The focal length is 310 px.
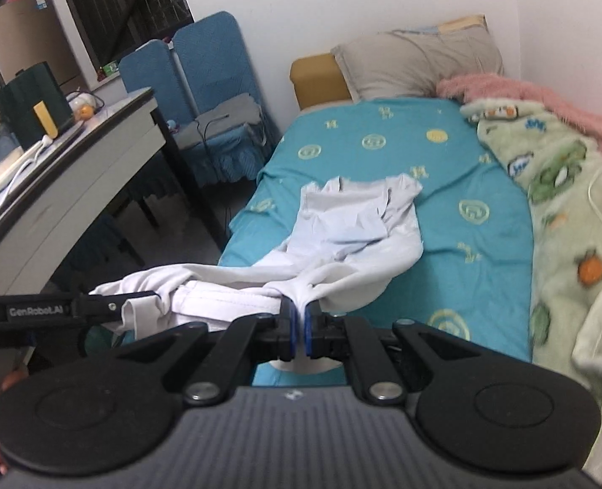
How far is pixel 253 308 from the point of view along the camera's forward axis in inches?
5.64

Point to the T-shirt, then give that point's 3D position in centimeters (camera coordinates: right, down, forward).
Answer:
(358,222), at (11.3, -4.3, 61.3)

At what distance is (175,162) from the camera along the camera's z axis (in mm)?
1011

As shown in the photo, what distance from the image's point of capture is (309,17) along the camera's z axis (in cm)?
112.8

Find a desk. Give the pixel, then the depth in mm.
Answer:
[80,159], 627 mm

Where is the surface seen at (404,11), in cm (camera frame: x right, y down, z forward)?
(45.1, -98.7, 101.4)

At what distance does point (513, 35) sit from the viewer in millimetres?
930

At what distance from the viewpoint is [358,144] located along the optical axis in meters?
0.912

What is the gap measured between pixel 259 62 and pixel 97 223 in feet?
3.543

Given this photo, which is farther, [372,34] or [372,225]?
[372,34]

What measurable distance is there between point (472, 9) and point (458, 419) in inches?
60.14

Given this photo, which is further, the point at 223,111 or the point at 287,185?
the point at 223,111

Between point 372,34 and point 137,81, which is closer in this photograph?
point 372,34

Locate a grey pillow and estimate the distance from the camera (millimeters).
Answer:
[413,62], 1004 millimeters

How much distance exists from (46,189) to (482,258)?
0.946 metres

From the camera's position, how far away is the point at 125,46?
1.419m

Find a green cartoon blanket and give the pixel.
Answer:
(564, 184)

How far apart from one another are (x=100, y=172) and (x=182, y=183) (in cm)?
39.2

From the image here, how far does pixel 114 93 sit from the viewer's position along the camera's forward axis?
157.4 cm

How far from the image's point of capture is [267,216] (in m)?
0.780

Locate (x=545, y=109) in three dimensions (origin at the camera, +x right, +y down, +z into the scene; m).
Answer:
(0.681, -0.359, 0.606)
